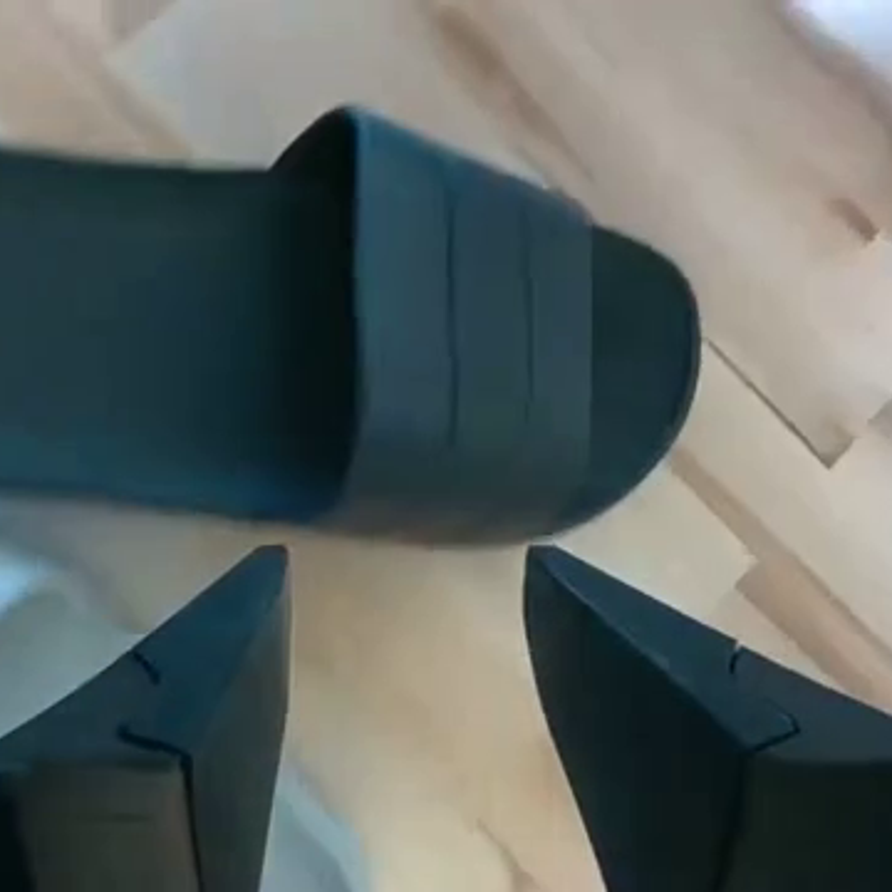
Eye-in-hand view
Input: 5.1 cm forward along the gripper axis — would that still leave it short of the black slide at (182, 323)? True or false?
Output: true
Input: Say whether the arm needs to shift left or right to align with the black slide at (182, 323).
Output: left
